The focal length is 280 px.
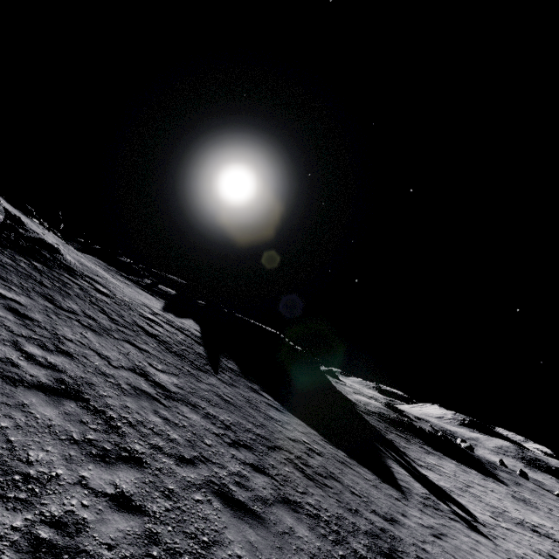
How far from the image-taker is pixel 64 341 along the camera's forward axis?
838cm

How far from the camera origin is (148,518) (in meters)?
4.31

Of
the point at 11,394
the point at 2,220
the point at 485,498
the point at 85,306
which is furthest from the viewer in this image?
the point at 485,498

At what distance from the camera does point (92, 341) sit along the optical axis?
956cm

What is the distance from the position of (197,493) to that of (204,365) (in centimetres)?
976

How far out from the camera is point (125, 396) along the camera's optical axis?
7.37m

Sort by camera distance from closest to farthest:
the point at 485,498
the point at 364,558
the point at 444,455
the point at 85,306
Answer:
the point at 364,558
the point at 85,306
the point at 485,498
the point at 444,455

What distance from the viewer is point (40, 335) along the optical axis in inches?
310

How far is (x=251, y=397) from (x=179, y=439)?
7.64m

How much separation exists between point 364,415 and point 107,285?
32.5m

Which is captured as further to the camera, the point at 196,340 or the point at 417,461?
the point at 417,461

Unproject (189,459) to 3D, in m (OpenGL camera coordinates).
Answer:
(-2.03, -4.08, -6.32)

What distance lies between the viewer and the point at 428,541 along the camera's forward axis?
9250mm

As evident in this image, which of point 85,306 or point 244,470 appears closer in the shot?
point 244,470

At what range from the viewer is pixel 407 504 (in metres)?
11.9

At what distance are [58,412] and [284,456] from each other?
694 centimetres

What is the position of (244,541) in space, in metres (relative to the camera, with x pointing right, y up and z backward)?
(-0.63, -4.63, -4.95)

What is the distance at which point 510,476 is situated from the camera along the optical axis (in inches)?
1781

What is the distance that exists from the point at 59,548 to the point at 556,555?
2523 cm

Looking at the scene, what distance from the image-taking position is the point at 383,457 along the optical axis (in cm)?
1817

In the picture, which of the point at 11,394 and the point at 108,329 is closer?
the point at 11,394

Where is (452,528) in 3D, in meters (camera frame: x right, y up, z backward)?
(7.26, -10.45, -11.71)

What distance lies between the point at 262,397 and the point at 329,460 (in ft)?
16.0
